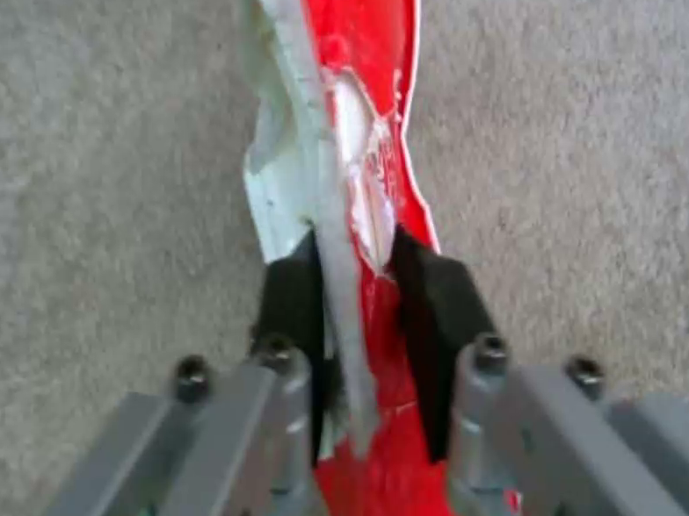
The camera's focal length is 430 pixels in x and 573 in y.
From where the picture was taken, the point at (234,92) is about 16.4 cm away.
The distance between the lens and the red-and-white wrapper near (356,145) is 11.7 cm.
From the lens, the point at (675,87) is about 20.1 cm away.
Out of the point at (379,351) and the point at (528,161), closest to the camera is the point at (379,351).
